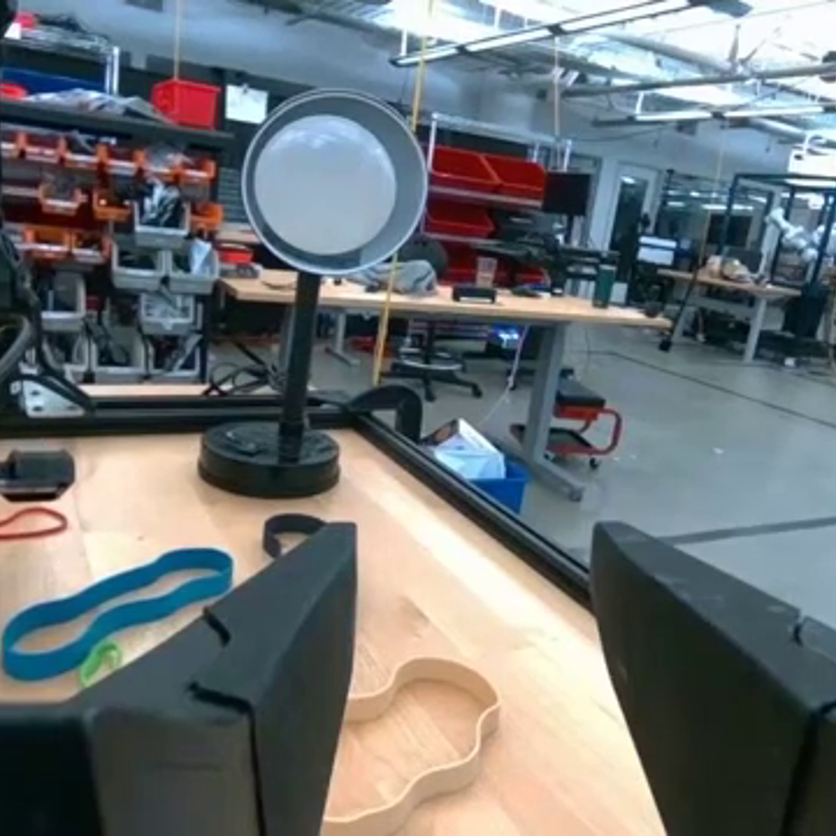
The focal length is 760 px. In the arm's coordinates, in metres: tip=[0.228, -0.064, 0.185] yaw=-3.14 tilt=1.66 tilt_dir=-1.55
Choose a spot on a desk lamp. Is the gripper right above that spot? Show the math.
Desk lamp: at (335, 166)
Where the gripper would land: below the picture
Error right in the picture ≈ -0.063 m
Error up in the picture ≈ 0.421 m
Picture right, in the arm's axes = (cos(yaw), sin(yaw)) = (cos(-3.14), sin(-3.14)) = (-1.000, -0.002)
Picture up, in the arm's axes = (-sin(yaw), cos(yaw)) = (0.002, -1.000)
Move = error right × picture right + error up × picture up = -0.063 × (-1.000, -0.002) + 0.421 × (0.002, -1.000) = (0.064, -0.421) m
New position = tip + move = (0.228, -0.064) + (0.064, -0.421) = (0.292, -0.485) m
Distance to move = √(0.064² + (-0.421)²) = 0.426 m
Lined up (within 0.02 m)? 0.426 ≥ 0.02, so no
